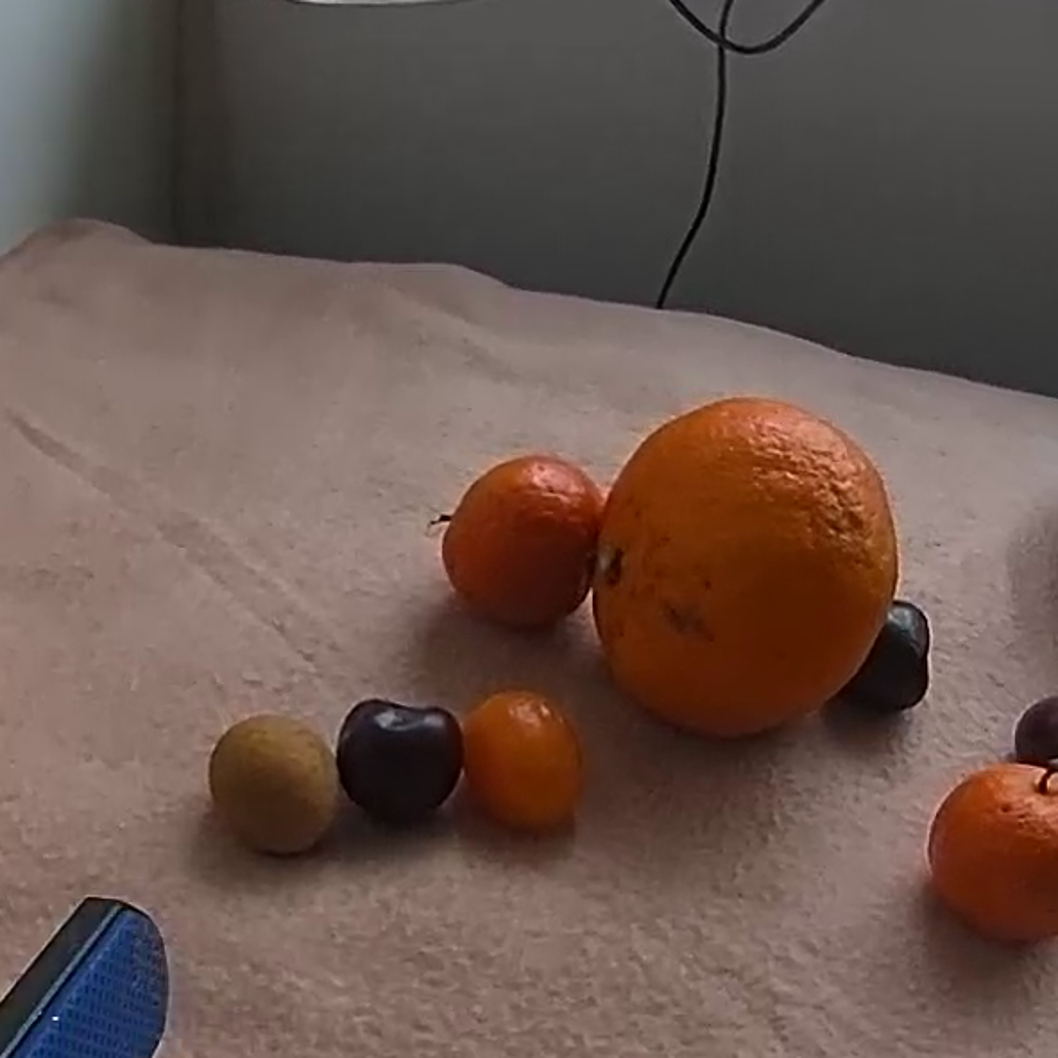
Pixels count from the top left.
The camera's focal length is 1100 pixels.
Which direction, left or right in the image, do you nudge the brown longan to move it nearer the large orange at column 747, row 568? right
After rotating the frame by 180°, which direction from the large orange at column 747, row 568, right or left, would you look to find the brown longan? right
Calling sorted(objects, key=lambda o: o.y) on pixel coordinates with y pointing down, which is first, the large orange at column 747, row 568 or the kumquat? the large orange
